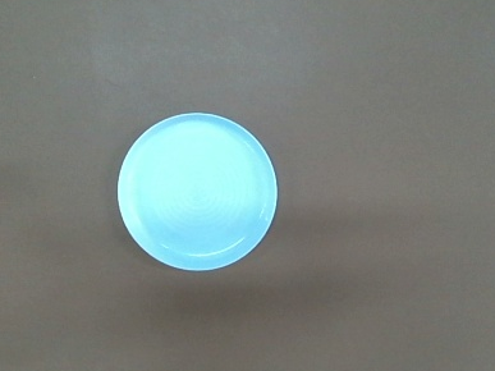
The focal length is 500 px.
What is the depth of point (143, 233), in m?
0.590
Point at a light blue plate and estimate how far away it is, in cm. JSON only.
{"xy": [197, 178], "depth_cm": 58.3}
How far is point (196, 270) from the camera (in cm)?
61.3
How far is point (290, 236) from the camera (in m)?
0.607
